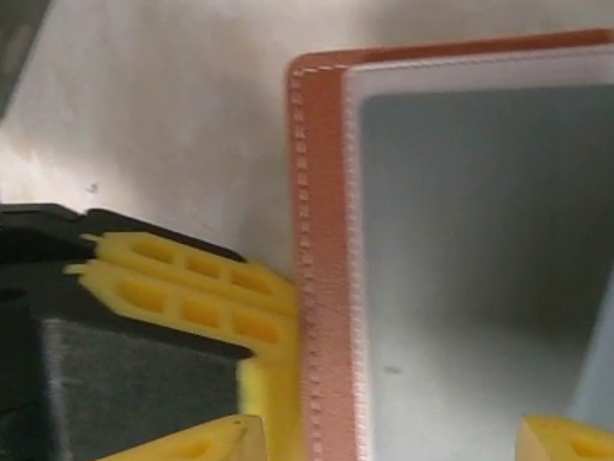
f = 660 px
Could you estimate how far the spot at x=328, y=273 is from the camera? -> ~12.5 cm
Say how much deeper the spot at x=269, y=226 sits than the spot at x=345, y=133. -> ~5.7 cm
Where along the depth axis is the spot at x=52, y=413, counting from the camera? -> ~12.2 cm
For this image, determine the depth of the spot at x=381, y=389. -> ~12.3 cm
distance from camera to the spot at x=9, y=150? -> ~28.6 cm
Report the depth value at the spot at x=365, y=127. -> ~11.5 cm
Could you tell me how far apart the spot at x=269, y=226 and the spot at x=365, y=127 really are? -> ~6.5 cm
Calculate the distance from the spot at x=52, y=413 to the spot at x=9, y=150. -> ~19.3 cm
